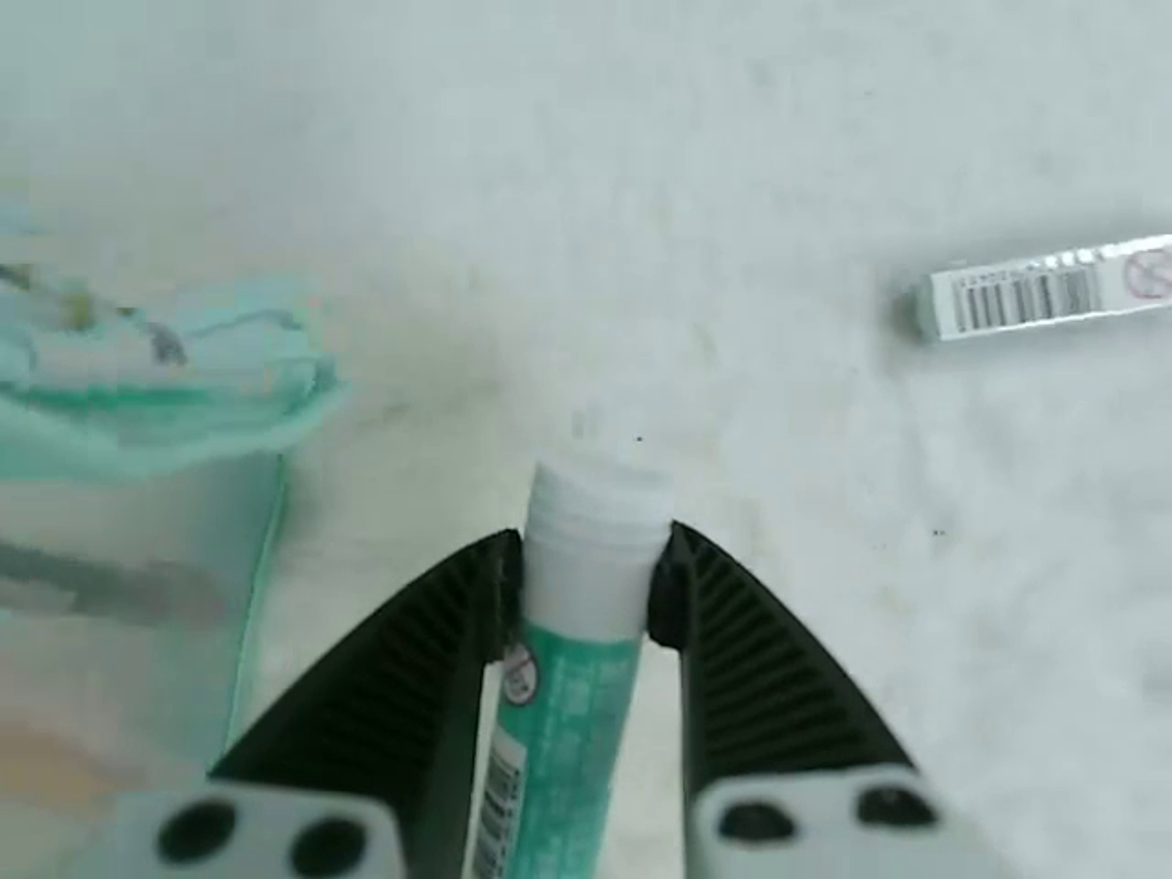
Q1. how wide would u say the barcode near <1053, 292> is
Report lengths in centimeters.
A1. 1.1 cm

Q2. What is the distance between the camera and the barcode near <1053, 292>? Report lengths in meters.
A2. 0.193 m

